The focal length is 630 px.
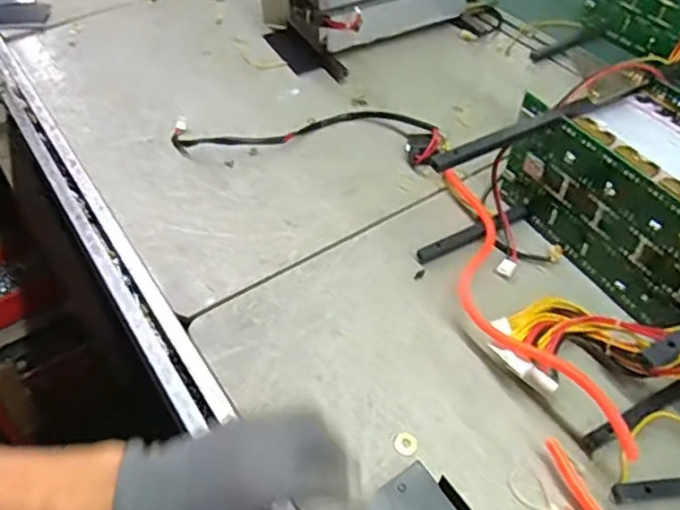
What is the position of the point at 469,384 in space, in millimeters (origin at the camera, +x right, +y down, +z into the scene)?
(107, 107, 524)

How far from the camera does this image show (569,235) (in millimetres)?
600

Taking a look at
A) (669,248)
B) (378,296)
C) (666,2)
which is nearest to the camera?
(669,248)

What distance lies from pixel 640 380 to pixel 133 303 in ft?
1.447

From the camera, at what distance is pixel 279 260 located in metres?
0.614

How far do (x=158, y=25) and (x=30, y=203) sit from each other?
328 mm

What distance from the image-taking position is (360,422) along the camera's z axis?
50.1 centimetres

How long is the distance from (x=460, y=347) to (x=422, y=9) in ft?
1.720

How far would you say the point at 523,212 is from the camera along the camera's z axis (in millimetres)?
641

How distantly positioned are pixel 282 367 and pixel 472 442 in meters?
0.165

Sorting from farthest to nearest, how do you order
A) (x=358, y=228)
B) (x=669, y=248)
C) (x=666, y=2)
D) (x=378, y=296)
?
(x=666, y=2)
(x=358, y=228)
(x=378, y=296)
(x=669, y=248)

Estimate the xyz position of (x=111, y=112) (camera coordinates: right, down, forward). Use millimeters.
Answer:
(-289, -180, 774)

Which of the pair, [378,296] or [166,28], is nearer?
[378,296]

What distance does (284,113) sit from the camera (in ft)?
2.480

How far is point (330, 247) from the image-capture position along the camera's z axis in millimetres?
628

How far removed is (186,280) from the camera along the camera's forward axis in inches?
23.51

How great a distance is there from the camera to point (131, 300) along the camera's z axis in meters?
0.576

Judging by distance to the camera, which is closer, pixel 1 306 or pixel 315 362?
pixel 315 362

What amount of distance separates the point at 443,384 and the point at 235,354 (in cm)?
18.0

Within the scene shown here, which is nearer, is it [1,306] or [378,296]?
[378,296]

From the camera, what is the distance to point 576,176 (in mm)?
566

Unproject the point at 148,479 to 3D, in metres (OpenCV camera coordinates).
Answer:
(-0.111, 0.130, 0.358)

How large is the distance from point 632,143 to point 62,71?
0.712m
